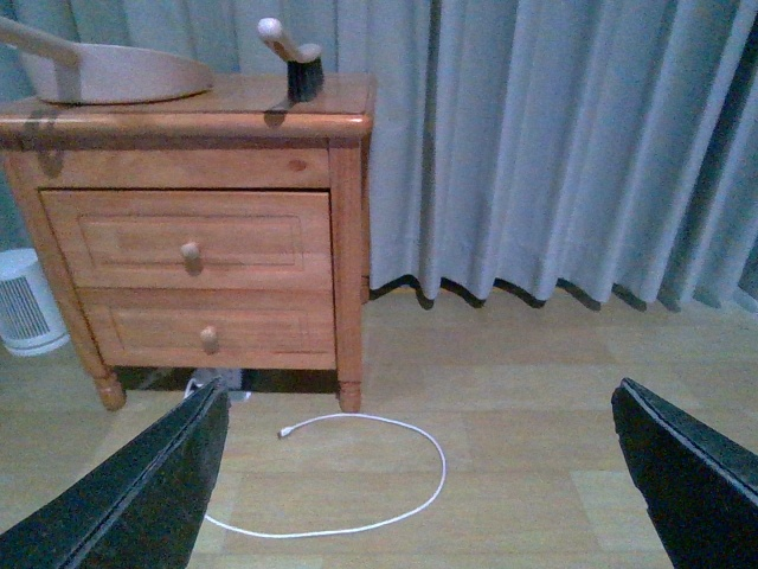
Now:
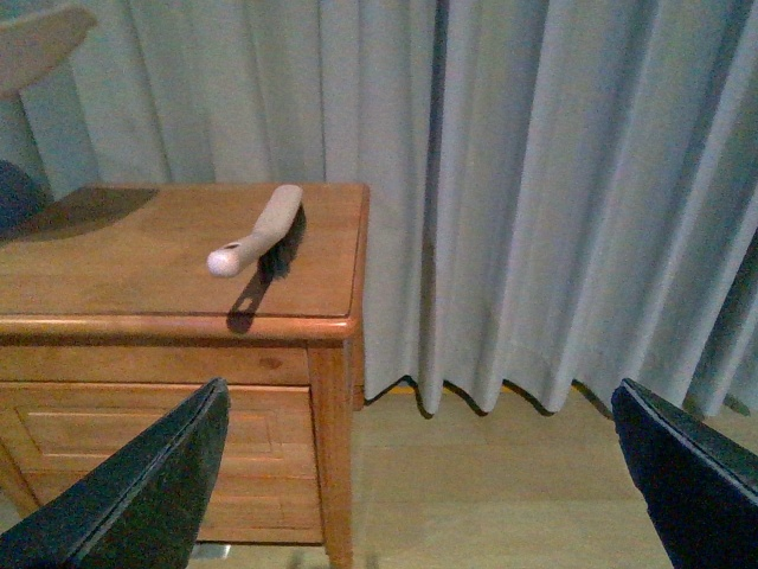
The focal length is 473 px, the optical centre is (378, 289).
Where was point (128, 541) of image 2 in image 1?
on the gripper
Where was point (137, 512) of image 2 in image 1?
on the gripper
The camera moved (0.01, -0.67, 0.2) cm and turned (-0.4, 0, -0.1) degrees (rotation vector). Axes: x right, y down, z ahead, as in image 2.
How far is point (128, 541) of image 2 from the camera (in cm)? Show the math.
Match in image 1: it moves with the camera, so can't triangulate
Depth ≈ 6.8 cm
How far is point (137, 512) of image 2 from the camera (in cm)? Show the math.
Match in image 1: it moves with the camera, so can't triangulate
Depth ≈ 6.9 cm
